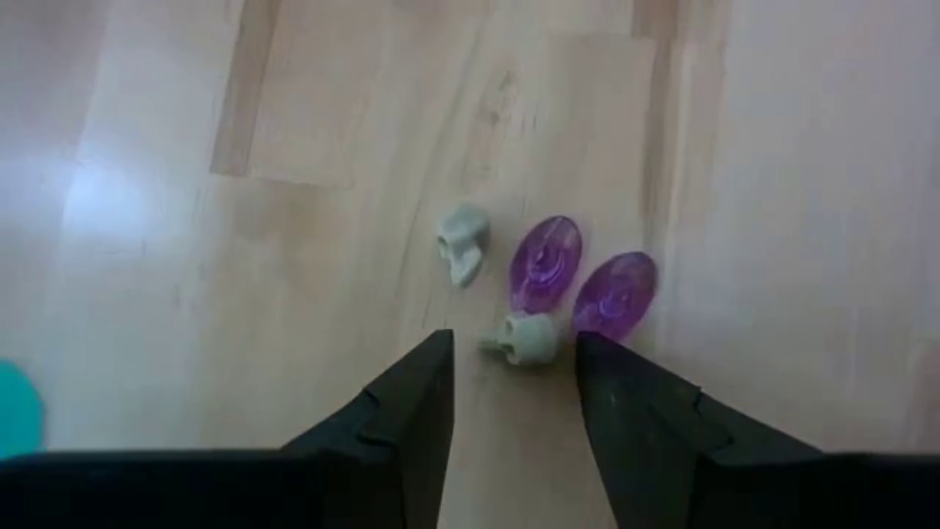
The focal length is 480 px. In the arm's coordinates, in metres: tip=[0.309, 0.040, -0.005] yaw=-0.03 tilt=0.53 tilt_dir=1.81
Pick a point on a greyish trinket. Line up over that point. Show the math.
Greyish trinket: at (530, 341)
Spot straight below the gripper: (518, 352)
Error right in the picture ≈ 0.003 m
Error up in the picture ≈ 0.002 m
Picture right, in the arm's axes = (cos(yaw), sin(yaw)) = (cos(-0.03), sin(-0.03)) = (1.000, -0.030)
Picture up, in the arm's axes = (-sin(yaw), cos(yaw)) = (0.030, 1.000)
Move = error right × picture right + error up × picture up = 0.003 × (1.000, -0.030) + 0.002 × (0.030, 1.000) = (0.003, 0.002) m
Target = tip + move = (0.309, 0.040) + (0.003, 0.002) = (0.312, 0.042) m
Distance to move = √(0.003² + 0.002²) = 0.004 m
Lined up before moving (within 0.02 m)? 0.004 < 0.02, so yes
